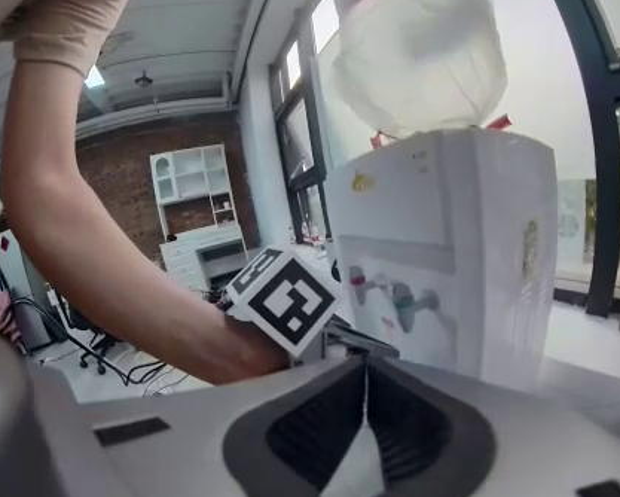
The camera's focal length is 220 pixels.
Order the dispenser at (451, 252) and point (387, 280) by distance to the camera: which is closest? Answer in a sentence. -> Comparing the dispenser at (451, 252) with point (387, 280), the nearer to the camera is the dispenser at (451, 252).
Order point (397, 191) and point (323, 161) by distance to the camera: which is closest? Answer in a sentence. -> Comparing point (397, 191) with point (323, 161), the nearer to the camera is point (397, 191).
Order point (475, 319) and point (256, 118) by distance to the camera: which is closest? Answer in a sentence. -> Comparing point (475, 319) with point (256, 118), the nearer to the camera is point (475, 319).
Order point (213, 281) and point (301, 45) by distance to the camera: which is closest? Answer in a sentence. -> Comparing point (213, 281) with point (301, 45), the nearer to the camera is point (301, 45).
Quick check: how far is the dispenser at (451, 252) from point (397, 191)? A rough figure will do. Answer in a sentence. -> Between the dispenser at (451, 252) and point (397, 191), the distance is 8 cm.
